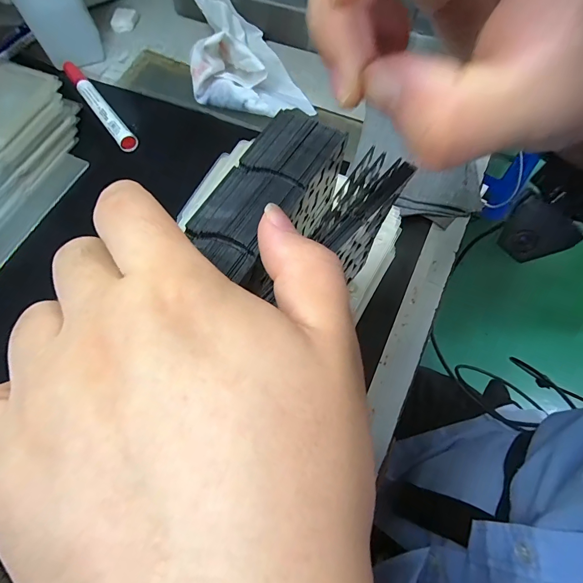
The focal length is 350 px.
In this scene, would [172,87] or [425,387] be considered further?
[425,387]

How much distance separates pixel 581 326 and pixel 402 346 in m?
1.294

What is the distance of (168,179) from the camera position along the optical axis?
39.2cm

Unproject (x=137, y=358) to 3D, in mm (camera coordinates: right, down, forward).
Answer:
(-35, 15, 80)

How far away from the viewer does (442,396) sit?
0.436 meters

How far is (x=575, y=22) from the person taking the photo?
7.9 centimetres

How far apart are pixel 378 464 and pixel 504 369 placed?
4.185 feet

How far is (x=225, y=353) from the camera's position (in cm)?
7.9

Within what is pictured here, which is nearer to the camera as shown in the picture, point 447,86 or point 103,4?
point 447,86

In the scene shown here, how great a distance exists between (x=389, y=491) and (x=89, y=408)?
36.8 centimetres

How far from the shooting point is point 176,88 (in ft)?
1.188

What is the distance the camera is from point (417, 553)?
0.297m

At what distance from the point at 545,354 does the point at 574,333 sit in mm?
113

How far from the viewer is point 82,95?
34.5cm

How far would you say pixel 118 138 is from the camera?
320 millimetres

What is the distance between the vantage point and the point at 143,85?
363 mm

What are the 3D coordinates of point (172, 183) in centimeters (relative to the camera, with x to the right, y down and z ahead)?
(-13.6, -12.3, 39.2)

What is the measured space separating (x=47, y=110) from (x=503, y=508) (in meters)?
0.525

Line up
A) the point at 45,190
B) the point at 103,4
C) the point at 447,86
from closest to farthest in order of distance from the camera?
the point at 447,86 → the point at 45,190 → the point at 103,4

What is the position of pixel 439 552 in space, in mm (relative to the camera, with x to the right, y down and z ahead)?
(124, 219, 289)

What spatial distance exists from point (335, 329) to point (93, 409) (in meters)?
0.061

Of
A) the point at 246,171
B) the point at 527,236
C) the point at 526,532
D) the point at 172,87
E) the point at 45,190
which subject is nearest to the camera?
the point at 246,171

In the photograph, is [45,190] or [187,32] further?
[187,32]
